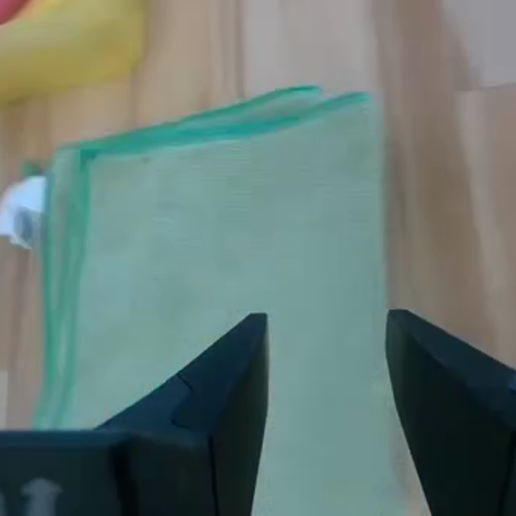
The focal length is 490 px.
Q: Looking at the image, is the green towel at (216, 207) situated on the gripper's left or right?
A: Left.
Q: Looking at the image, is the small white tag situated on the gripper's left or right?
A: Left.
Q: How much farther forward along the gripper's axis is the small white tag than the fingertips?
A: 193 millimeters.
Q: Forward gap along the gripper's pointing direction between gripper tips and the green towel?
A: 161 millimeters.
